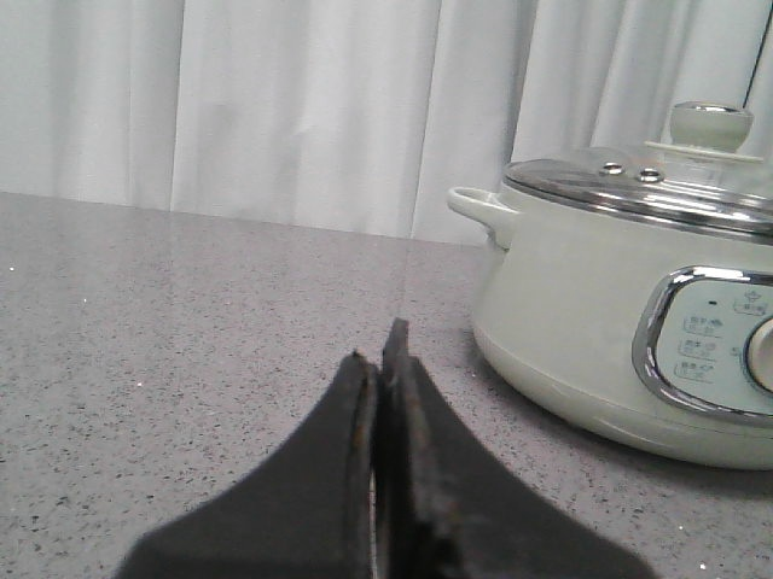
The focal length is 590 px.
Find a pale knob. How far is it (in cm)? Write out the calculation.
Location: (712, 124)
Endpoints: (706, 148), (712, 103)
Apparent size = √((712 − 706)² + (148 − 103)²) = 45 px
True size ≈ 2.7 cm
Depth = focal length × true size ÷ apparent size = 590 × 2.7 ÷ 45 = 35.4 cm
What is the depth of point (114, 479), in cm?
26.2
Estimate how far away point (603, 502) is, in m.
0.288
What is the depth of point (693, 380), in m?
0.285
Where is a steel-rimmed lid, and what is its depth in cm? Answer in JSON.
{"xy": [652, 186], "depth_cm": 30.8}
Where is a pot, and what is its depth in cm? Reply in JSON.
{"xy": [604, 303], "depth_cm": 30.7}
